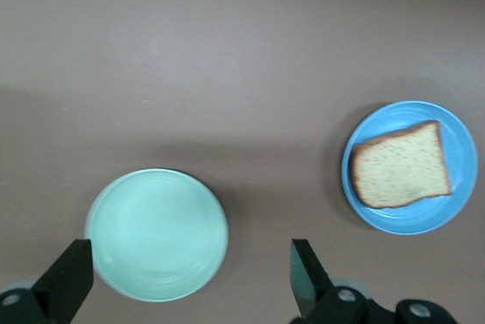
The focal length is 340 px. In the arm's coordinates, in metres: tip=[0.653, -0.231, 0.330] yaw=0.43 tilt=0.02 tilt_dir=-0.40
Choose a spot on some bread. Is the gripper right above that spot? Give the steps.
Bread: pixel (397, 167)
Where the gripper would land: (203, 136)
Gap right in the picture ≈ 0.278 m
Gap up in the picture ≈ -0.048 m
Picture right, in the arm's axes = (cos(yaw), sin(yaw)) = (cos(0.43), sin(0.43)) = (0.909, 0.417)
Picture up, in the arm's axes = (-sin(yaw), cos(yaw)) = (-0.417, 0.909)
Move = gap right × picture right + gap up × picture up = 0.278 × (0.909, 0.417) + (-0.048) × (-0.417, 0.909) = (0.273, 0.072) m
Goal = tip + move = (0.653, -0.231) + (0.273, 0.072) = (0.926, -0.159) m
Length of the move = √(0.273² + 0.072²) = 0.282 m
Lined up (within 0.02 m)? 0.282 ≥ 0.02, so no
